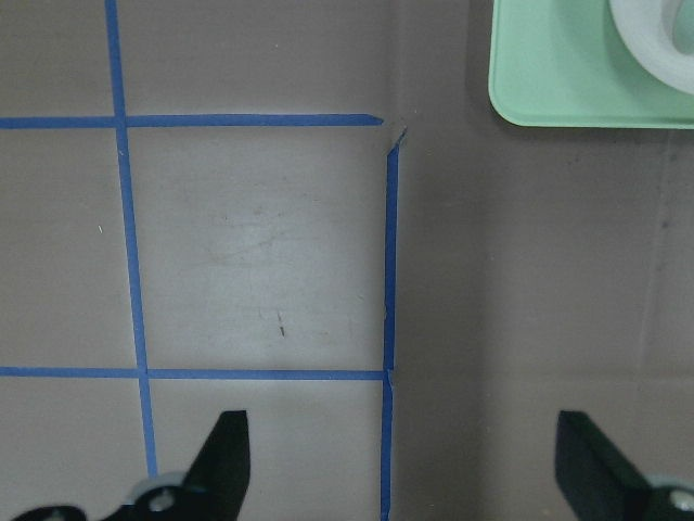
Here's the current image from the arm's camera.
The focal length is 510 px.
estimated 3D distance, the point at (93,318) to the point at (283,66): 30 cm.
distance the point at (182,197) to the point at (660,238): 43 cm.
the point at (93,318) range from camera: 49 cm.
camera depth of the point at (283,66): 43 cm.
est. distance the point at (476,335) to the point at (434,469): 15 cm.
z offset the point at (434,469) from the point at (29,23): 8 cm.
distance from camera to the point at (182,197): 46 cm.
